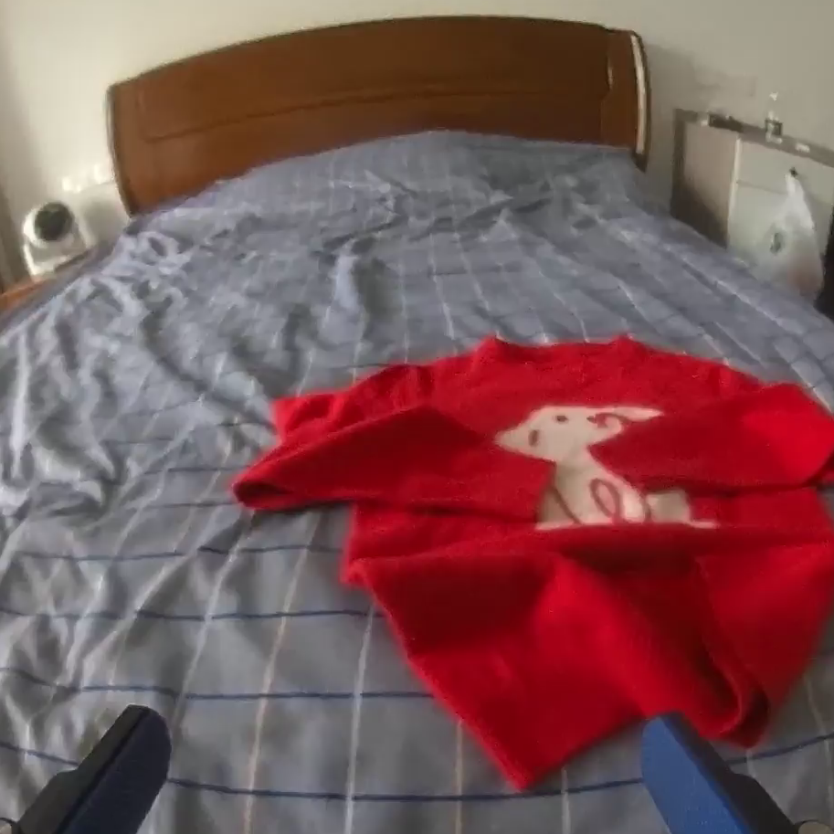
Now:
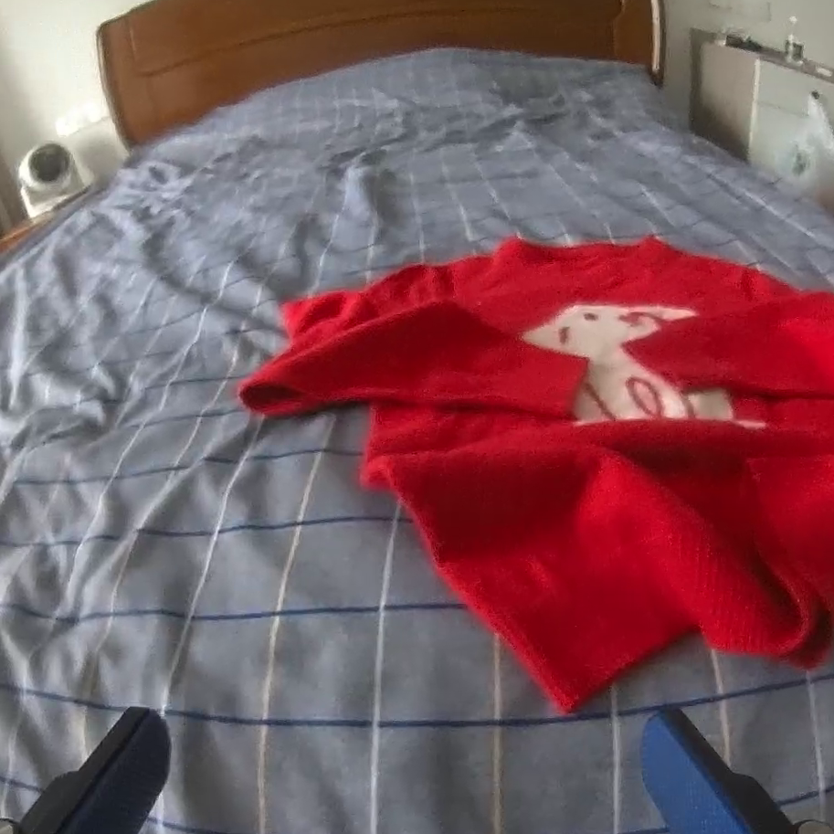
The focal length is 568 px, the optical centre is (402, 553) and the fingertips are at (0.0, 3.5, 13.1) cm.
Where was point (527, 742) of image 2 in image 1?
[486, 815]
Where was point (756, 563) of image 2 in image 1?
[700, 656]
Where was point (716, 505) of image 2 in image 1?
[663, 605]
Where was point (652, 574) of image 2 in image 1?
[601, 667]
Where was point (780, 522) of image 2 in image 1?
[725, 617]
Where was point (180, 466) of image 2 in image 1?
[176, 553]
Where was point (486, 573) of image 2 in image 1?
[451, 667]
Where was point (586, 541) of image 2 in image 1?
[542, 639]
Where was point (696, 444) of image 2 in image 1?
[648, 547]
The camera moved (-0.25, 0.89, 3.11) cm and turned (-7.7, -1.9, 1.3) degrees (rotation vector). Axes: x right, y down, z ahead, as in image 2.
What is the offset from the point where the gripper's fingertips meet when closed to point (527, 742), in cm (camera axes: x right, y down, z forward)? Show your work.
In image 1: (486, 815)
Lens distortion: large, but it mostly cancels out here
With the camera's turn undone = (486, 815) rotated by (7.7, 1.9, -1.3) degrees = (505, 726)
Shift in x = 505 - 527 = -22 px
Pixels from centre = 505 - 402 = 103 px
Depth = (focal length * move right - pixels from centre * move ahead) / shift = (568 * (-0.25) - 103 * 3.11) / (-22) = (-142 - 320.33) / (-22) = -462.33 / (-22) = 21.0 cm
Right of the camera: about 4.9 cm
Down from the camera: about 7.4 cm
From the fingertips = (right, down, depth) - fingertips = (4.9, 7.4, 21.0) - (0.0, 3.5, 13.1) = (4.9, 3.9, 7.9) cm
Between the fingers? no
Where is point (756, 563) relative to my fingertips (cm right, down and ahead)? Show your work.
In image 1: (700, 656)
Lens distortion: too large to triangulate
Estimated depth: about 21.9 cm
Right of the camera: about 15.9 cm
Down from the camera: about 0.4 cm
From the fingertips = (right, down, depth) - fingertips = (15.9, 0.4, 21.9) - (0.0, 3.5, 13.1) = (15.9, -3.1, 8.8) cm
Between the fingers? no
